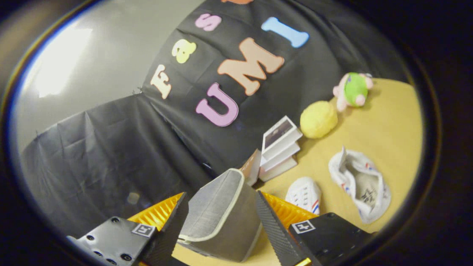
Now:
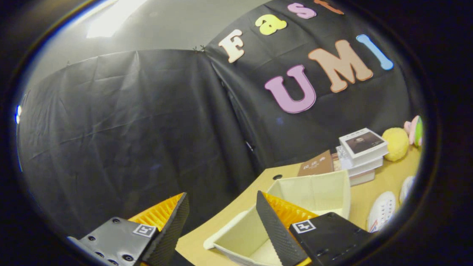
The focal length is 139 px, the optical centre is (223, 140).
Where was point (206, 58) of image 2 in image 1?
[145, 100]
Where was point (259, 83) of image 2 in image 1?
[192, 109]
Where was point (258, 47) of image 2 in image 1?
[180, 77]
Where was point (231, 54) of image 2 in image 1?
[162, 91]
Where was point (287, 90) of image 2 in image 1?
[213, 108]
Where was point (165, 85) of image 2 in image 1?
[118, 137]
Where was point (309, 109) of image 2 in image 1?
[237, 117]
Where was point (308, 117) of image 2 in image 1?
[239, 124]
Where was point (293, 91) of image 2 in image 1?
[218, 107]
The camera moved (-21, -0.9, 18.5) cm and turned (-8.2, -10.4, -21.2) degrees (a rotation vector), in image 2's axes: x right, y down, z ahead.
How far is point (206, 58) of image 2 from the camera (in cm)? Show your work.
In image 1: (145, 100)
Lens distortion: too large to triangulate
Estimated depth ≈ 123.8 cm
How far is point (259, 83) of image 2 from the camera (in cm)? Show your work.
In image 1: (192, 109)
Lens distortion: too large to triangulate
Estimated depth ≈ 100.4 cm
